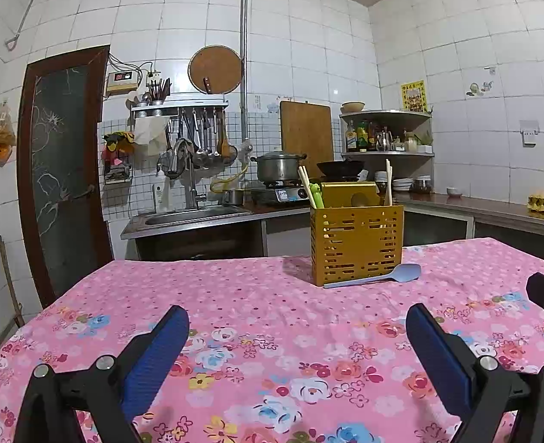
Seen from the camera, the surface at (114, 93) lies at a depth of 1283 mm.
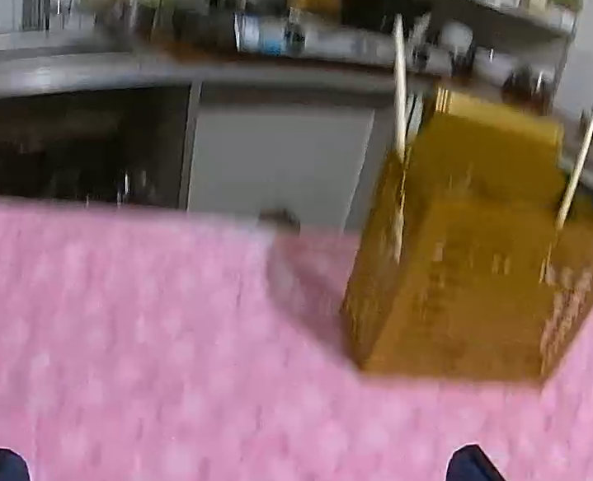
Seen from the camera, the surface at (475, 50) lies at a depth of 1891 mm.
